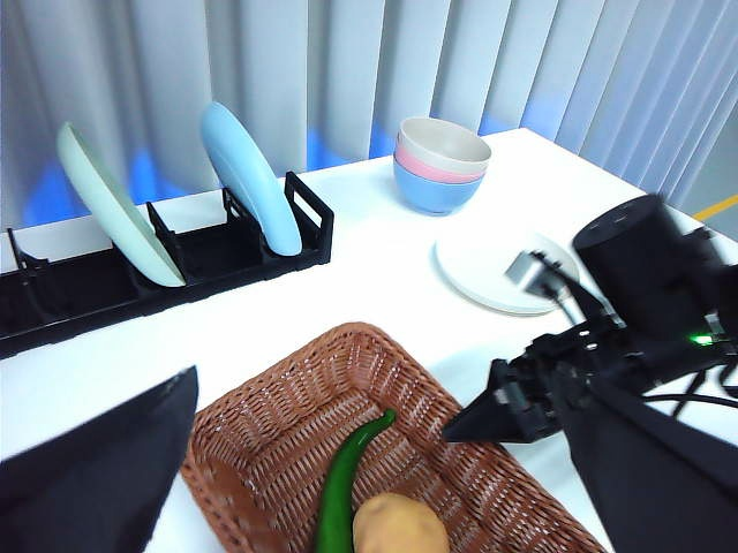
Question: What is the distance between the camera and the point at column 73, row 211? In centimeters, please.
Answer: About 74 centimeters

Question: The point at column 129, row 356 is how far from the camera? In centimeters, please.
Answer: About 55 centimeters

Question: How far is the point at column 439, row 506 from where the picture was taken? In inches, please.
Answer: About 18 inches

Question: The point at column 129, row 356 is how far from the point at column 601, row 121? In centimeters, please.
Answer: About 121 centimeters

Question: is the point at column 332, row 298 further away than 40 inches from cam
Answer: No

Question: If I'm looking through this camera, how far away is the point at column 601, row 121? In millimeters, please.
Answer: About 1314 millimeters

